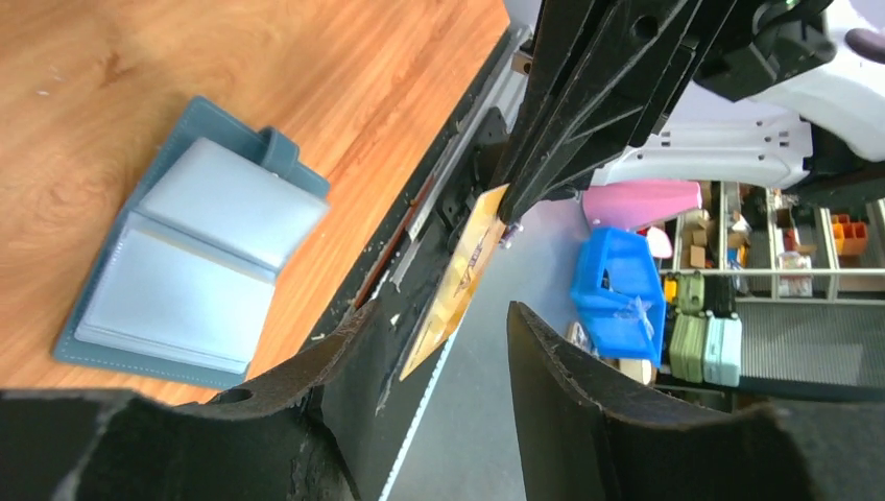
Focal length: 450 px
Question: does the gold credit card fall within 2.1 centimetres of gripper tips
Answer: no

